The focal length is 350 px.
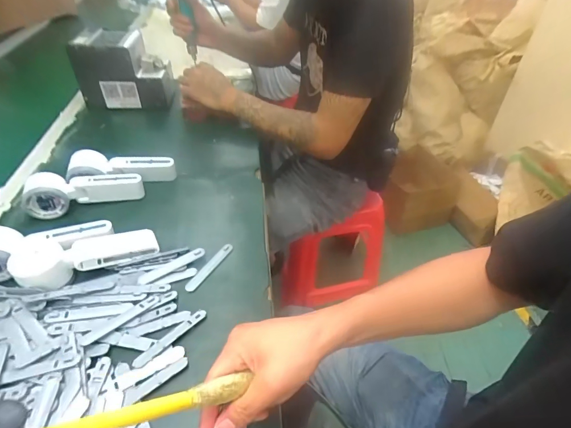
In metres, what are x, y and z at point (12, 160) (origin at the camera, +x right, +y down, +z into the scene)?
(-1.338, -0.263, 1.807)

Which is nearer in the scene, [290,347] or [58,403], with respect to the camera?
[290,347]

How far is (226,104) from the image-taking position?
0.777m

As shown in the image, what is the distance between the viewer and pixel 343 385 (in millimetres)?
580

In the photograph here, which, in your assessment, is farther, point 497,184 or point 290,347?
point 497,184

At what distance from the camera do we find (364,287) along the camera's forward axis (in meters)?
1.229

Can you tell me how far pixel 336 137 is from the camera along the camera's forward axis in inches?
29.15

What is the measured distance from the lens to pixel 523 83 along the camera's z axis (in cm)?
154.6

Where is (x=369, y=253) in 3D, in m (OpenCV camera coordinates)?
(0.281, 0.130, 1.137)

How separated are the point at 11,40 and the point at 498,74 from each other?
2.076 metres

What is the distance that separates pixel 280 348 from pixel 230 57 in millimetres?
934

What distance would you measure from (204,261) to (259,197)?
7.05 inches

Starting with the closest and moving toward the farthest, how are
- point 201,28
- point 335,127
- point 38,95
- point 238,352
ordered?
point 238,352, point 335,127, point 201,28, point 38,95

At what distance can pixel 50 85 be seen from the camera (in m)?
1.544

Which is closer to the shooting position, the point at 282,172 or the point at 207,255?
the point at 207,255

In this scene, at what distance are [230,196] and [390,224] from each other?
3.427ft

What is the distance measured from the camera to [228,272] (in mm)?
503

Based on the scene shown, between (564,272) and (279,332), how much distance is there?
26.1 centimetres

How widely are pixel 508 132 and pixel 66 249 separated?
1874mm

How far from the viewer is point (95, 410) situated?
0.364 m

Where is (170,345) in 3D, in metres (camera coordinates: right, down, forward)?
(-0.133, 0.153, 0.415)

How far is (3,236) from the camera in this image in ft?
1.577

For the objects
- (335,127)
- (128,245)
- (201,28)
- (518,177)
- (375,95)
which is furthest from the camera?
(518,177)
